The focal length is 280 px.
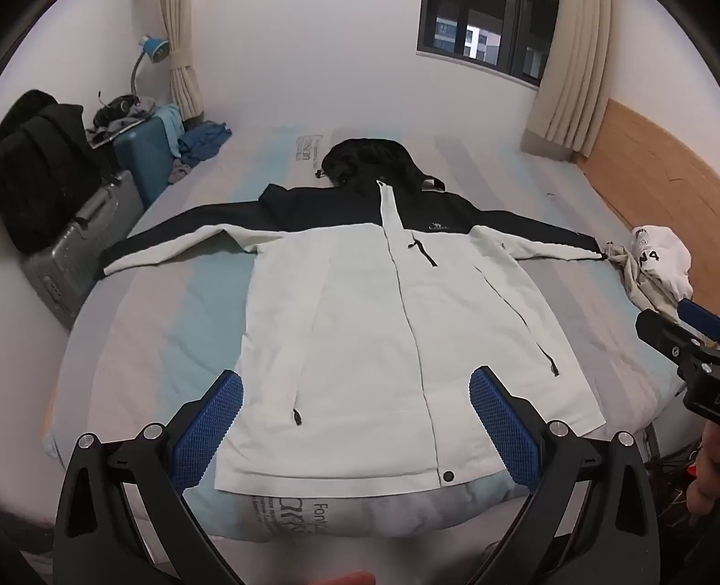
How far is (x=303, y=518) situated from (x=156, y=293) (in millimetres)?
468

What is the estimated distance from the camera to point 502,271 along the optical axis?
55.3 centimetres

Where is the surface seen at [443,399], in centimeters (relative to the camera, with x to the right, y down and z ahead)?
(11.5, 14.6, 35.5)

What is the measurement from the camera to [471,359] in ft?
1.315

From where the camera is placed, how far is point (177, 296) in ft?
1.476

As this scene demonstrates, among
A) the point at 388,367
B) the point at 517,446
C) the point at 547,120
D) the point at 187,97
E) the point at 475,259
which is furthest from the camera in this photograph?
the point at 547,120

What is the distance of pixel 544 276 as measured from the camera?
1.904 feet

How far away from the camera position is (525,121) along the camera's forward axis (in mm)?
1066

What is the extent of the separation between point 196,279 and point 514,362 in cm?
59.2

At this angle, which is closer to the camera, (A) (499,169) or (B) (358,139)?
(B) (358,139)

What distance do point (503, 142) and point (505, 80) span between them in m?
0.342

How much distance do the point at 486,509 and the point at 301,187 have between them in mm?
806

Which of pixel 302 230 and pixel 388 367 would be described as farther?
pixel 302 230

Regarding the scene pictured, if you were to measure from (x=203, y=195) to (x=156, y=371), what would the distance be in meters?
0.579

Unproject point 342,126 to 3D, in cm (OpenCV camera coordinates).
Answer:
(-7.4, -74.6, 110.6)

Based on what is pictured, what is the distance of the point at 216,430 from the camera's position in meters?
0.080

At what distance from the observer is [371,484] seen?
280 mm

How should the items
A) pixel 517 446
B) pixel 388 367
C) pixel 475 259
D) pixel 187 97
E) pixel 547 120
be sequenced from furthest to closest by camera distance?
pixel 547 120 → pixel 187 97 → pixel 475 259 → pixel 388 367 → pixel 517 446

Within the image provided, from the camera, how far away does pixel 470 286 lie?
51.8 centimetres

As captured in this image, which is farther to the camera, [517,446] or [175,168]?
[175,168]

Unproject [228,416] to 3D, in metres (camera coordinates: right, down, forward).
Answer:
(-0.050, 0.047, 0.091)

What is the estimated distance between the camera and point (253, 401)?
0.324 meters

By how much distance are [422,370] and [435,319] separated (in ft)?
0.334
